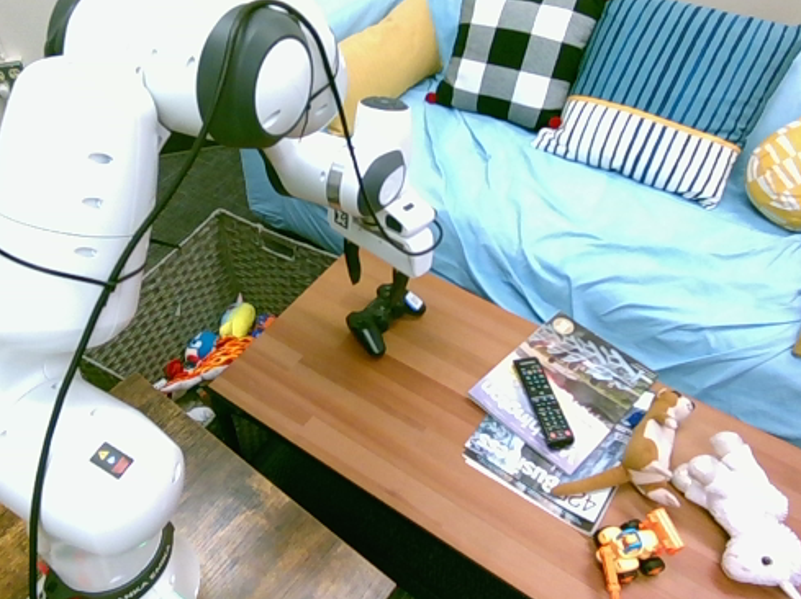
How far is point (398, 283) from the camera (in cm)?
102.9
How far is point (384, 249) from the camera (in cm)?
100.2
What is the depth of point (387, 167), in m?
0.829
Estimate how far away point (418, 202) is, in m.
0.954
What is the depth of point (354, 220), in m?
1.029
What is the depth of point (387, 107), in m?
0.856
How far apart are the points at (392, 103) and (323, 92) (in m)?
0.272
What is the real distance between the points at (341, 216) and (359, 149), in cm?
22.6
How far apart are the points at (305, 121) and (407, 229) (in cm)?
32.5
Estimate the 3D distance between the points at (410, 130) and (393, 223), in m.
0.133
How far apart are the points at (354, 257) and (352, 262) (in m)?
0.013
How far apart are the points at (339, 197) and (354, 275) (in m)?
0.287
